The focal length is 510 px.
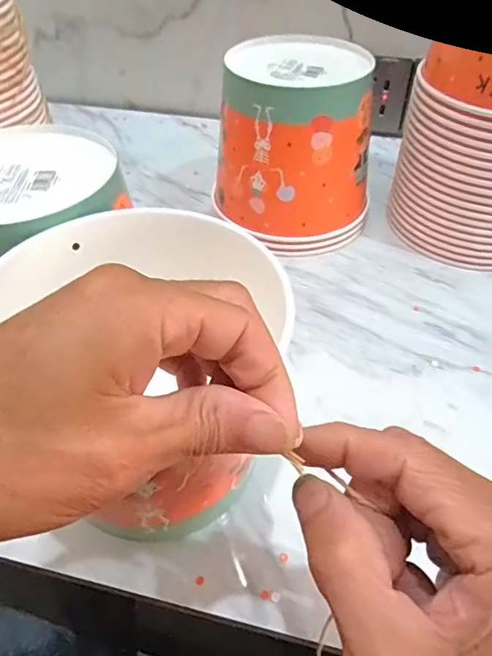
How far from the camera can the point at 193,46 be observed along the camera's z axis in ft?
2.166

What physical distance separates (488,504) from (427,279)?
345 mm

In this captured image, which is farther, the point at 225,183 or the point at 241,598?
the point at 225,183

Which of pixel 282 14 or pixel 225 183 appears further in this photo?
pixel 282 14

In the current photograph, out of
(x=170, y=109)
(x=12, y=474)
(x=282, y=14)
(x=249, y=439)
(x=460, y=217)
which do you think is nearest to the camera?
(x=12, y=474)

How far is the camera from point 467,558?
0.152 metres

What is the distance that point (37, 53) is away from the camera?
70.4 centimetres

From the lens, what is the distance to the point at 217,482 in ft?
0.901

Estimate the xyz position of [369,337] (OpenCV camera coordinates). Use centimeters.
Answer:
(10.2, 0.8, 42.2)

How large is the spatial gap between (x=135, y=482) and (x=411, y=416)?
0.268 meters

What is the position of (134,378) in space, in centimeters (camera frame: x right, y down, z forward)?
(-3.4, 1.5, 15.4)

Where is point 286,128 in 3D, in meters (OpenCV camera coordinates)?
(0.034, -0.165, 0.423)

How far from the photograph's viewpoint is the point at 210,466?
254 millimetres

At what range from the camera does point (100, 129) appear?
2.259 feet

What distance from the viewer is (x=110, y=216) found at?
1.013ft

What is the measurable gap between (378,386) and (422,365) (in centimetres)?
4.1

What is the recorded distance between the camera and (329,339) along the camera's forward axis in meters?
0.419

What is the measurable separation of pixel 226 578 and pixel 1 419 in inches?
8.15

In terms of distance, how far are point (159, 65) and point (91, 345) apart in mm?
654

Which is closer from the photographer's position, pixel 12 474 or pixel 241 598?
pixel 12 474

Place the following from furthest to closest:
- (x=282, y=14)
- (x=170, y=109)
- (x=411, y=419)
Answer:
(x=170, y=109), (x=282, y=14), (x=411, y=419)

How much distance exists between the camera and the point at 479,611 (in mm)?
148

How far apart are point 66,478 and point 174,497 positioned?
0.445 feet
